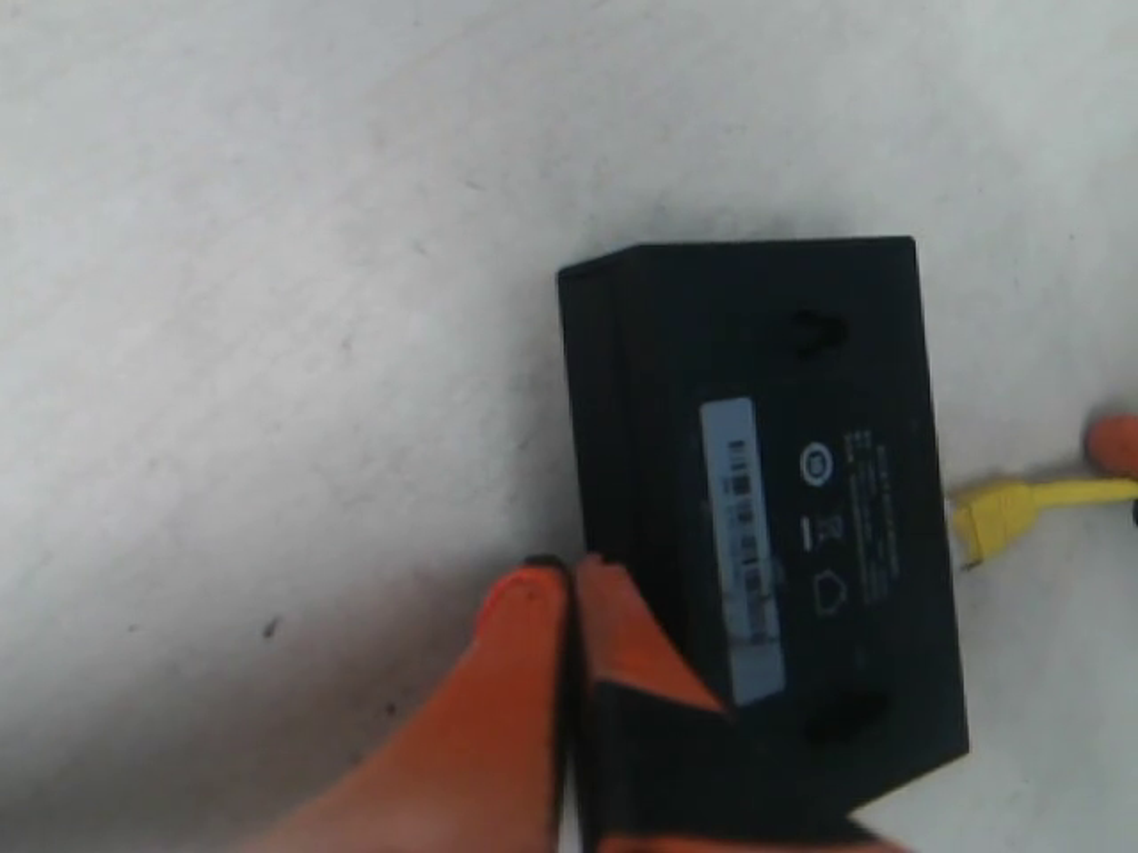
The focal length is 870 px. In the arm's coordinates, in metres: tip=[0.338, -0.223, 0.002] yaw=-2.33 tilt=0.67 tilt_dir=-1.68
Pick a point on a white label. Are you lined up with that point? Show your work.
White label: at (742, 542)
Spot straight below the gripper: (531, 602)
Gap right in the image: about 0.018 m
Gap up in the image: about 0.012 m
Image right, in the arm's axes = (cos(yaw), sin(yaw)) = (cos(-2.33), sin(-2.33)) = (-0.688, -0.725)
Image up, in the arm's axes = (-sin(yaw), cos(yaw)) = (0.725, -0.688)
Move = gap right * image right + gap up * image up = 0.018 * (-0.688, -0.725) + 0.012 * (0.725, -0.688) = (-0.004, -0.021) m
Target = tip + move = (0.338, -0.223) + (-0.004, -0.021) = (0.334, -0.244) m
Distance to move = sqrt((-0.004)^2 + (-0.021)^2) = 0.021 m
Lined up (within 0.02 m)? 0.021 >= 0.02, so no
